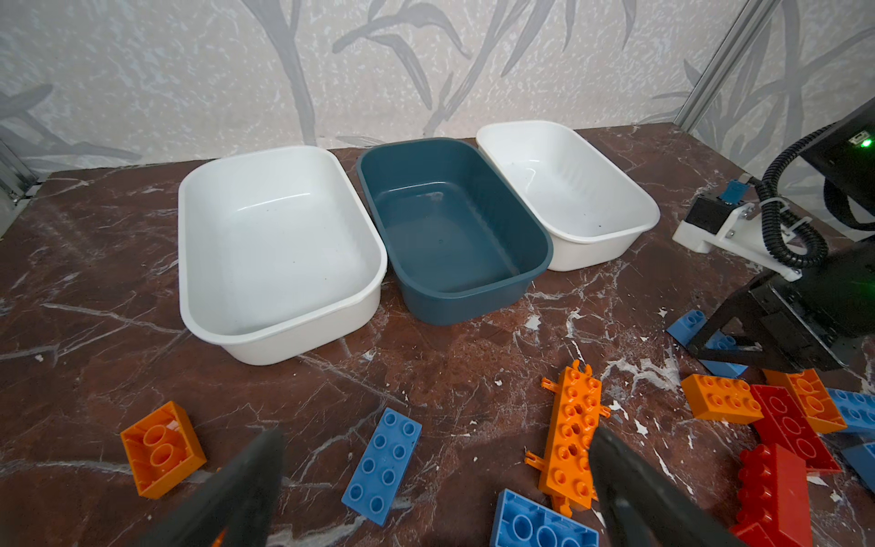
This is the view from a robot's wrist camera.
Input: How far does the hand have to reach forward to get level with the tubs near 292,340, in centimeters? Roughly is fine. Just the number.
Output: 14
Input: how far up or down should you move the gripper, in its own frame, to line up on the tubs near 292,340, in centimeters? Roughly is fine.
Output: 7 down
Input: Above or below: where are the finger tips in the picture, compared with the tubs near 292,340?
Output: below
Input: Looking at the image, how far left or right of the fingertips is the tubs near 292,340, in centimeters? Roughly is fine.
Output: 12 left
